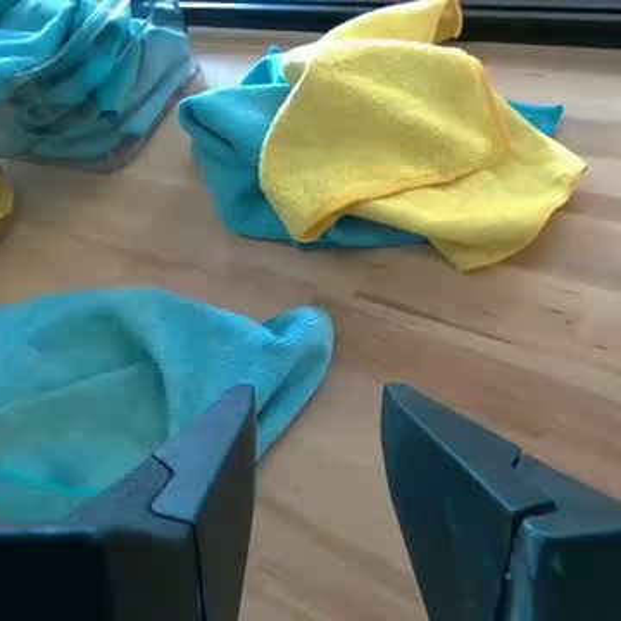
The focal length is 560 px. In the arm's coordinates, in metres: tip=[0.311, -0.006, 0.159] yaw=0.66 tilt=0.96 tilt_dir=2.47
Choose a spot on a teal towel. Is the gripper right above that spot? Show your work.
Teal towel: at (225, 114)
Where the gripper would land: (422, 549)
Error right in the image ≈ -0.083 m
Error up in the image ≈ 0.253 m
Image right, in the arm's axes = (cos(yaw), sin(yaw)) = (cos(0.66), sin(0.66)) = (0.790, 0.613)
Image up, in the arm's axes = (-sin(yaw), cos(yaw)) = (-0.613, 0.790)
Move = error right * image right + error up * image up = -0.083 * (0.790, 0.613) + 0.253 * (-0.613, 0.790) = (-0.221, 0.149) m
New position = tip + move = (0.311, -0.006) + (-0.221, 0.149) = (0.090, 0.143) m
Length of the move = sqrt((-0.221)^2 + 0.149^2) = 0.267 m
Lined up (within 0.02 m)? 0.267 >= 0.02, so no
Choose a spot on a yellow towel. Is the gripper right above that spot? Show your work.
Yellow towel: at (402, 149)
Where the gripper would land: (422, 549)
Error right in the image ≈ 0.021 m, after correcting for the viewing angle (in raw pixels, the point is left of the landing spot)
Error up in the image ≈ 0.203 m
Image right, in the arm's axes = (cos(yaw), sin(yaw)) = (cos(0.66), sin(0.66)) = (0.790, 0.613)
Image up, in the arm's axes = (-sin(yaw), cos(yaw)) = (-0.613, 0.790)
Move = error right * image right + error up * image up = 0.021 * (0.790, 0.613) + 0.203 * (-0.613, 0.790) = (-0.108, 0.173) m
New position = tip + move = (0.311, -0.006) + (-0.108, 0.173) = (0.203, 0.167) m
Length of the move = sqrt((-0.108)^2 + 0.173^2) = 0.204 m
Lined up (within 0.02 m)? 0.204 >= 0.02, so no
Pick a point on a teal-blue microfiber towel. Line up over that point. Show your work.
Teal-blue microfiber towel: at (87, 370)
Where the gripper would land: (422, 549)
Error right in the image ≈ -0.178 m
Error up in the image ≈ 0.102 m
Image right, in the arm's axes = (cos(yaw), sin(yaw)) = (cos(0.66), sin(0.66)) = (0.790, 0.613)
Image up, in the arm's axes = (-sin(yaw), cos(yaw)) = (-0.613, 0.790)
Move = error right * image right + error up * image up = -0.178 * (0.790, 0.613) + 0.102 * (-0.613, 0.790) = (-0.203, -0.029) m
New position = tip + move = (0.311, -0.006) + (-0.203, -0.029) = (0.108, -0.035) m
Length of the move = sqrt((-0.203)^2 + (-0.029)^2) = 0.205 m
Lined up before the move (within 0.02 m)? 0.205 >= 0.02, so no
